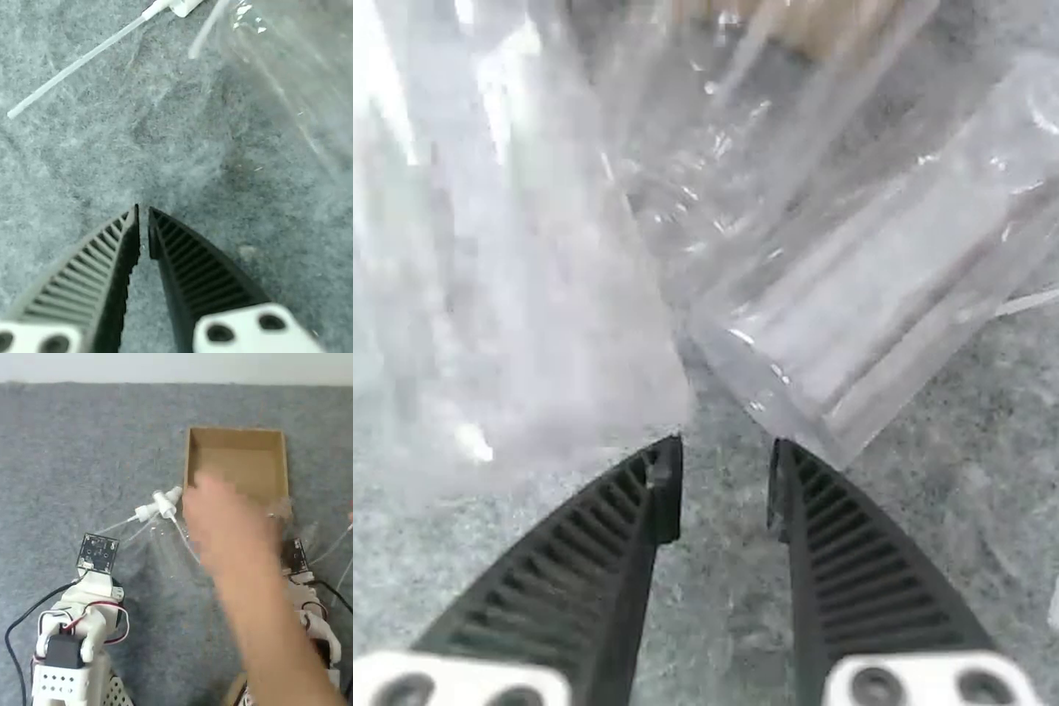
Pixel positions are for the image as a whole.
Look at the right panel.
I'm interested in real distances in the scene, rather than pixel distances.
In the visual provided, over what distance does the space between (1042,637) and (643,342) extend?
0.112 metres

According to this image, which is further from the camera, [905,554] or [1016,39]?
[1016,39]

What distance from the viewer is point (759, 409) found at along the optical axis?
0.149 metres

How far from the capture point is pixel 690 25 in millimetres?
159

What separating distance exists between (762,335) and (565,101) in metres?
0.070

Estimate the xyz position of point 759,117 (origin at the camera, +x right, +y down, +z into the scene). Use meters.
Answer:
(0.013, -0.056, 0.158)

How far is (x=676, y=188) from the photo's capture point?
154 millimetres

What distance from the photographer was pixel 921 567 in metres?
0.098

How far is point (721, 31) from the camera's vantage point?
0.523 ft

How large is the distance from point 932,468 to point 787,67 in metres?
0.101

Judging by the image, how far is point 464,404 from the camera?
0.144 m

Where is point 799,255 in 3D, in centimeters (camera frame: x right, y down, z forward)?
(2.2, -2.3, 15.4)

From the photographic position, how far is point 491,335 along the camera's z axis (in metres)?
0.146

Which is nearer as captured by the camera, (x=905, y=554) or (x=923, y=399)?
(x=905, y=554)

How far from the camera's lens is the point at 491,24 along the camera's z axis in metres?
0.155

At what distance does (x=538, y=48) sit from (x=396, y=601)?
123mm

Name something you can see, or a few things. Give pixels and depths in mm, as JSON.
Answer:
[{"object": "uncapped bottle", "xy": [914, 267], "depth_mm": 156}]

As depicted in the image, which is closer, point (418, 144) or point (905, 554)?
point (905, 554)
